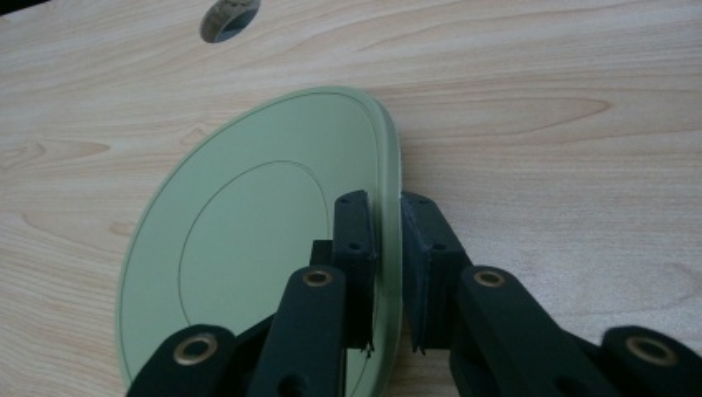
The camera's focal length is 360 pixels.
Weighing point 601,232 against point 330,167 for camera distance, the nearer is point 601,232.
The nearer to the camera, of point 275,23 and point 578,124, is point 578,124.
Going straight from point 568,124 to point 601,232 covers 0.04 m.
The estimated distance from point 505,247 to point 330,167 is 0.08 m.
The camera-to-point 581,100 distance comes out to 0.14 m.
